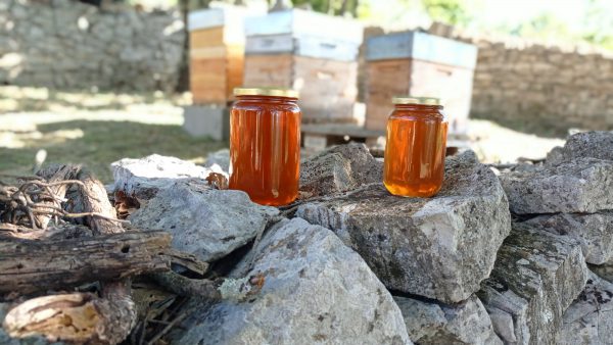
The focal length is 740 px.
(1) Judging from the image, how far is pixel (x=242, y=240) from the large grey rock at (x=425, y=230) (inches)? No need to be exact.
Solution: That's roughly 9in.
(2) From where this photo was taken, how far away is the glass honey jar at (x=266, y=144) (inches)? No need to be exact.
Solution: Roughly 39in.
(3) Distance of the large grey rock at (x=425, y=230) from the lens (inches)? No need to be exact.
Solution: The depth is 35in.
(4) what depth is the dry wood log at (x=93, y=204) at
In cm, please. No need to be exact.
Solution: The dry wood log at (x=93, y=204) sits about 94cm away.
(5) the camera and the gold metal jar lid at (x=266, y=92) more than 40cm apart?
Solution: yes
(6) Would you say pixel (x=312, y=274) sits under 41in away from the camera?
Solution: yes
